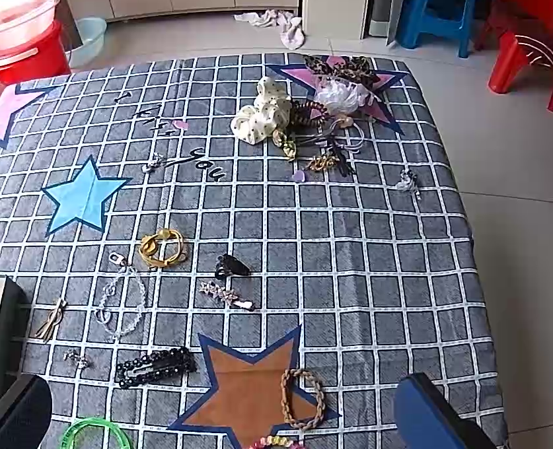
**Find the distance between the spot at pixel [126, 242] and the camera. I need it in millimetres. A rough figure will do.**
462

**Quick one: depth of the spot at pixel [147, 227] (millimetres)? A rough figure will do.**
475

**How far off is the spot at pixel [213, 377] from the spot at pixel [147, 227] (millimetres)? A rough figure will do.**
200

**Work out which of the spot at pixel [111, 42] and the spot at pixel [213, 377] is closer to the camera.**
spot at pixel [213, 377]

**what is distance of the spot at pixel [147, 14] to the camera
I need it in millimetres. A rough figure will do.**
1679

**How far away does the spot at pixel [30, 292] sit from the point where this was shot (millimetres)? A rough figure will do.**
422

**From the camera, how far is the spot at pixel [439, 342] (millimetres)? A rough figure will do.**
412

